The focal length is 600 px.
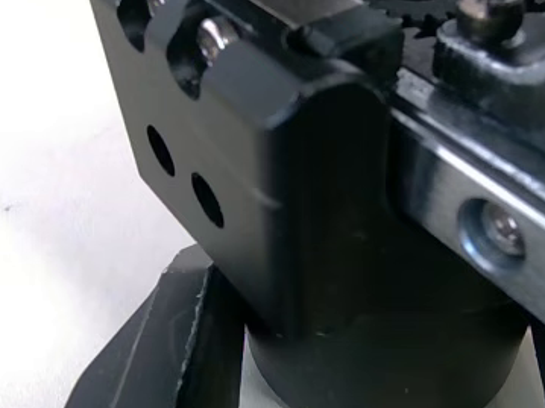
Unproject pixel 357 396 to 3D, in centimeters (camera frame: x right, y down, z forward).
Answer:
(1.1, 2.5, 7.6)

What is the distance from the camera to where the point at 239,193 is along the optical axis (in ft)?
0.181

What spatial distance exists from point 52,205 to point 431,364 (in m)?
0.088

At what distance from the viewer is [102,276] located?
0.377ft

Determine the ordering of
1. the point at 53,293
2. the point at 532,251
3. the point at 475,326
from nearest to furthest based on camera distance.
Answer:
the point at 532,251, the point at 475,326, the point at 53,293

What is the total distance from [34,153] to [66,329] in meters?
0.050

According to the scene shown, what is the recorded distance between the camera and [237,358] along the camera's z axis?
3.06 inches

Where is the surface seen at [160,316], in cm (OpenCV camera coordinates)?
(-1.2, 1.2, 6.8)

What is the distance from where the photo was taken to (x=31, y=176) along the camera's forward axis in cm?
13.5

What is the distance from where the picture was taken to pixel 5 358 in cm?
10.5

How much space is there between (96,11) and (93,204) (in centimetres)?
6.5

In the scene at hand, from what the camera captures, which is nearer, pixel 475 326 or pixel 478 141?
pixel 478 141

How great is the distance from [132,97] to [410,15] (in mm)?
32

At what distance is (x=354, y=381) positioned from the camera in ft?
0.245

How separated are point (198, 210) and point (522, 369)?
6.5 centimetres

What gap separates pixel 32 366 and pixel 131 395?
0.051 metres

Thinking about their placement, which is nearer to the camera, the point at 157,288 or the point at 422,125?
the point at 422,125

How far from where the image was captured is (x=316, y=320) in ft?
0.199

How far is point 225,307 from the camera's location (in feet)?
0.243

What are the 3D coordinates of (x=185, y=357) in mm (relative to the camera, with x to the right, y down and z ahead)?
(-9, 16, 63)

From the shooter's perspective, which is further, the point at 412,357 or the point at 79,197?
the point at 79,197

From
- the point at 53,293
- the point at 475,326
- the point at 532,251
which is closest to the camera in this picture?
the point at 532,251

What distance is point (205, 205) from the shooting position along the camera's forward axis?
64 millimetres
